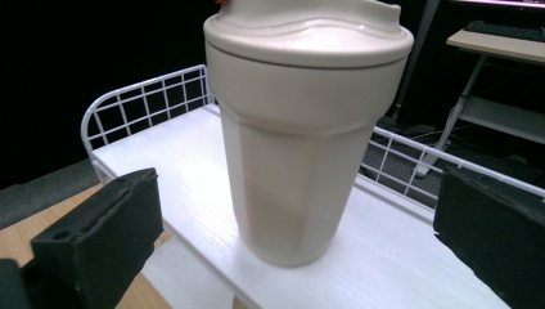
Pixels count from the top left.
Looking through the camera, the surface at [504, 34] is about 1251 millimetres away.
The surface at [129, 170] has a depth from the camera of 251 millimetres.
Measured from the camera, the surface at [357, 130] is 120 millimetres away.
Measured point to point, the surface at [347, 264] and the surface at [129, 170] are 199 millimetres apart.
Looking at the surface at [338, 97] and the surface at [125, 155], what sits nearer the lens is the surface at [338, 97].
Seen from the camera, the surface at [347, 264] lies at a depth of 185 millimetres.
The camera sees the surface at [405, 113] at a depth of 2034 millimetres.
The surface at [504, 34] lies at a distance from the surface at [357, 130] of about 1607 millimetres.
